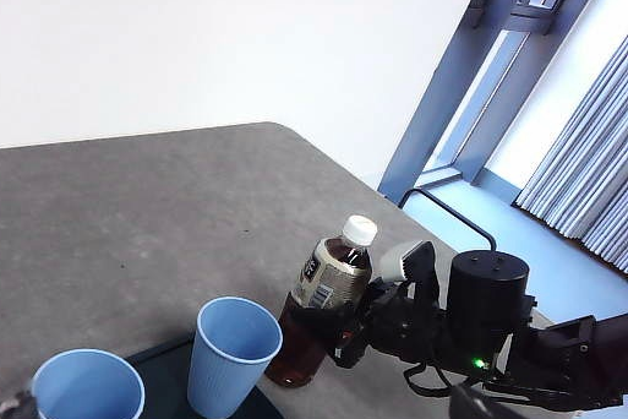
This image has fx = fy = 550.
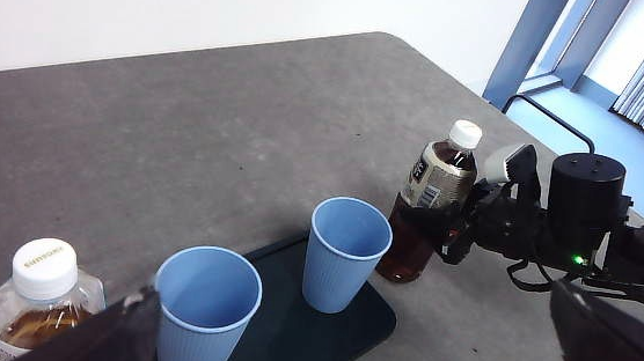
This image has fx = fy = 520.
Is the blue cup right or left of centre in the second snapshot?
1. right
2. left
2
